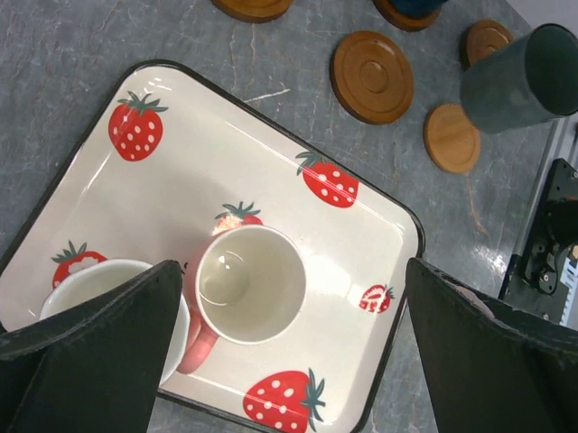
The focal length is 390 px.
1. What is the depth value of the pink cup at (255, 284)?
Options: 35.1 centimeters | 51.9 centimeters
35.1 centimeters
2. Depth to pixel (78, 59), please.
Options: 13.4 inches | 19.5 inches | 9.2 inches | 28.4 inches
13.4 inches
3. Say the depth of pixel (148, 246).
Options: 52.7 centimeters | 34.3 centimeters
34.3 centimeters
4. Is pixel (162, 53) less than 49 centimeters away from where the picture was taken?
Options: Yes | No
Yes
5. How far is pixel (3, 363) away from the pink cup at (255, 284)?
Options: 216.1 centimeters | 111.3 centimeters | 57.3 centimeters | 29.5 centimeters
29.5 centimeters
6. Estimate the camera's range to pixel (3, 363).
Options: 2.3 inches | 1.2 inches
2.3 inches
